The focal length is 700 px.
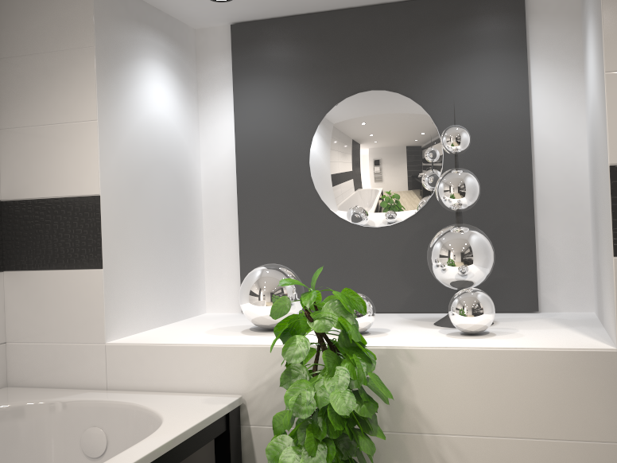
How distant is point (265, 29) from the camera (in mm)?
3321

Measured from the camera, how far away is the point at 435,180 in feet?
10.1

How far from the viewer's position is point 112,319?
2717mm

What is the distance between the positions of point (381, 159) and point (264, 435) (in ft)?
4.25

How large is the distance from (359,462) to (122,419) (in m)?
0.85

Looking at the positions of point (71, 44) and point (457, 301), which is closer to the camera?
point (457, 301)

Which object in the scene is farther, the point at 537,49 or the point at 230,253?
the point at 230,253

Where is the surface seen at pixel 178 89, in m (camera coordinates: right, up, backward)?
(-0.60, 0.66, -3.27)

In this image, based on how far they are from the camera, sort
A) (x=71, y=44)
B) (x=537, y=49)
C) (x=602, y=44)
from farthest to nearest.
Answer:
(x=537, y=49)
(x=71, y=44)
(x=602, y=44)

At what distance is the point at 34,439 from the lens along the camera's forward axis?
2.52 m

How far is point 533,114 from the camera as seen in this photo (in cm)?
298

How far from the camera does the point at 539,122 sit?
2973 millimetres

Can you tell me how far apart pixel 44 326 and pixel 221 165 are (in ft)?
3.73

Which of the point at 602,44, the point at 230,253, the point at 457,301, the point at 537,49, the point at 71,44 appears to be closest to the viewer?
the point at 602,44

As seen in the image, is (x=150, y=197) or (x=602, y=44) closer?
(x=602, y=44)

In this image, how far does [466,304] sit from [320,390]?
0.67m

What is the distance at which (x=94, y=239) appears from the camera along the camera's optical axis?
2676mm

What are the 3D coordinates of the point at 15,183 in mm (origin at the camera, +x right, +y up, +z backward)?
(-1147, 189, -2781)

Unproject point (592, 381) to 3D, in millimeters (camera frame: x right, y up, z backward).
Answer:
(866, -457, -2142)

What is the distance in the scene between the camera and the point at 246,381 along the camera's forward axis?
2495 mm

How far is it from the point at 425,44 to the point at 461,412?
1.63 metres

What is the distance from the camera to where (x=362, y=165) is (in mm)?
3135

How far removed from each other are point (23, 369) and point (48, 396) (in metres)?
0.26
